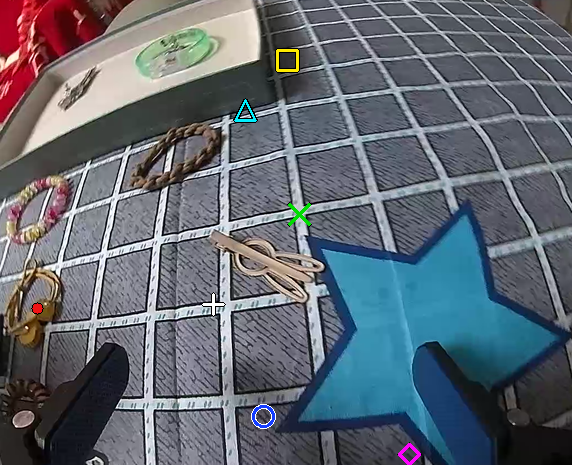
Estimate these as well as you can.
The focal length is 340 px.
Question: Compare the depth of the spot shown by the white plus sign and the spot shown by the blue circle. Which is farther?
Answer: The spot shown by the white plus sign.

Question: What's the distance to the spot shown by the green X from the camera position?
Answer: 170 mm.

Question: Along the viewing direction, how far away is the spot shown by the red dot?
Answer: 159 mm.

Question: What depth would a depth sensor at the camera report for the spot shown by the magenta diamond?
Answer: 105 mm.

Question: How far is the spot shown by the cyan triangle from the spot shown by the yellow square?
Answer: 69 mm.

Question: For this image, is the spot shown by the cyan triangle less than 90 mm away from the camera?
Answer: No.

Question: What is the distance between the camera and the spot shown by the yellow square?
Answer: 252 mm.

